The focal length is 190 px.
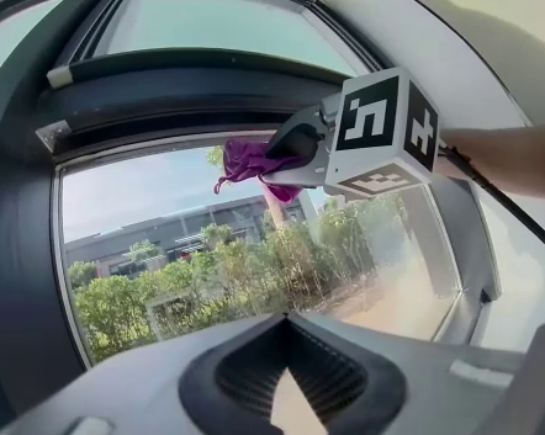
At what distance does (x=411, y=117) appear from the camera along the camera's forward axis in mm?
95

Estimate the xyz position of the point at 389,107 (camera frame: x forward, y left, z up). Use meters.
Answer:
(0.100, -0.075, 0.073)

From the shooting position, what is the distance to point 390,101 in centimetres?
9.9

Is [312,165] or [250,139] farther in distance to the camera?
[250,139]

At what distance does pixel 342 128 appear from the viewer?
0.135 m

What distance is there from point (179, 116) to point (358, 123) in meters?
0.246

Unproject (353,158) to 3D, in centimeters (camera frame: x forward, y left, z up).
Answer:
(12.6, -5.8, 4.4)

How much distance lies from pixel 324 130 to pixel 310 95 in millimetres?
174

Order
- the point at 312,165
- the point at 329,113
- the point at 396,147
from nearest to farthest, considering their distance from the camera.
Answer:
the point at 396,147 → the point at 329,113 → the point at 312,165

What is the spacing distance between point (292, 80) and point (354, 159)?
0.254 meters

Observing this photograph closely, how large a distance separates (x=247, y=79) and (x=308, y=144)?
141 millimetres

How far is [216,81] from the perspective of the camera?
0.219 metres

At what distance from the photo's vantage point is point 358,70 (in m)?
0.541

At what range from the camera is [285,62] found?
0.261 meters

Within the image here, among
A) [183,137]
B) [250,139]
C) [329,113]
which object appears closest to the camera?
[329,113]

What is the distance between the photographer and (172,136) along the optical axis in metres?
0.242

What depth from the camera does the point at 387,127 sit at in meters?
0.101

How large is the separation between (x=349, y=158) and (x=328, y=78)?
304mm

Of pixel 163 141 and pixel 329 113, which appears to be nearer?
pixel 329 113

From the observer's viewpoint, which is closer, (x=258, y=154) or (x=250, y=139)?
(x=258, y=154)

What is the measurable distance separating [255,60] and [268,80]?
0.120ft

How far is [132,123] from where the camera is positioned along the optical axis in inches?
8.38

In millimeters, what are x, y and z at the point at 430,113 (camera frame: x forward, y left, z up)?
(102, -117, 79)
